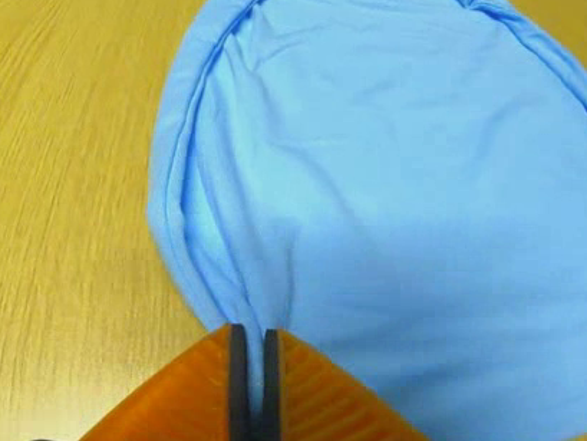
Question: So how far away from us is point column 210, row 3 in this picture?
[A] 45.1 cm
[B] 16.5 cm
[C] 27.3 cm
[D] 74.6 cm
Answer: C

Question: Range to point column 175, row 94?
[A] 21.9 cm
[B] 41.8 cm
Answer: A

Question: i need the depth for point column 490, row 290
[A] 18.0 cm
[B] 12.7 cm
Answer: A

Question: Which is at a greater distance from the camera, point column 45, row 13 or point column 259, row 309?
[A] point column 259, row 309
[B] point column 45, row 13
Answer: B

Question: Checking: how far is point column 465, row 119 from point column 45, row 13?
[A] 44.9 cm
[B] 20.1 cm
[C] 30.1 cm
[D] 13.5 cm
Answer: C

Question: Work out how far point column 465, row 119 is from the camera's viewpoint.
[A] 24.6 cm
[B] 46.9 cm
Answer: A

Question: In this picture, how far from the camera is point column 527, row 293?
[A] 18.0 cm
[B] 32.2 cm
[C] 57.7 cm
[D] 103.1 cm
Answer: A

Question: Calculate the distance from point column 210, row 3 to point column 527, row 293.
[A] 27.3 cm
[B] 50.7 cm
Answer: A

